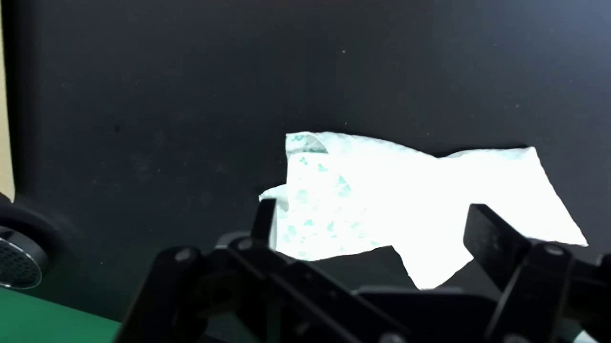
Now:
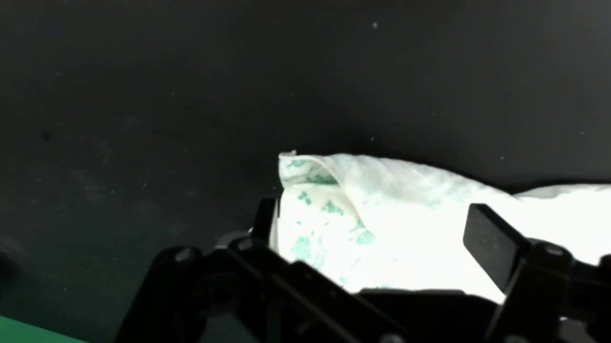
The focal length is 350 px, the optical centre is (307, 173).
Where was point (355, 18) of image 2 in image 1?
[332, 46]
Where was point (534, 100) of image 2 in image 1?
[442, 94]
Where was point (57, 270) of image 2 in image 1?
[100, 244]
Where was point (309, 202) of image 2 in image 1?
[306, 163]
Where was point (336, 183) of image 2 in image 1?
[326, 151]
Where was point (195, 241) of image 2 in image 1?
[216, 212]
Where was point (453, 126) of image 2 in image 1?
[396, 112]
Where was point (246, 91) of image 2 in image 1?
[264, 92]
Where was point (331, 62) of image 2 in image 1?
[319, 73]
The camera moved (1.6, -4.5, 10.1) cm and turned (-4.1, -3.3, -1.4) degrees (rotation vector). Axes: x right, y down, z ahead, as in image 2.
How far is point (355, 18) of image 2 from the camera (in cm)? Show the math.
Same point in image 1: (332, 46)
Lens distortion: small
Without the rotation = (332, 46) rotated by (4.1, 3.3, 1.4) degrees = (357, 17)
Parallax in x = 357 − 355 = 2 px, too small to triangulate
Depth ≈ 16.0 cm
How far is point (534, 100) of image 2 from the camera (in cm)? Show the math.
Same point in image 1: (442, 94)
Lens distortion: small
Without the rotation = (442, 94) rotated by (4.1, 3.3, 1.4) degrees = (471, 69)
Parallax in x = 471 − 534 = -63 px
Pixels from centre = 471 − 307 = 164 px
Depth = (focal length × move right − pixels from centre × move ahead) ÷ parallax = (350 × 1.6 − 164 × 10.1) ÷ (-63) = (560 − 1656.4) ÷ (-63) = -1096.4 ÷ (-63) = 17.4 cm
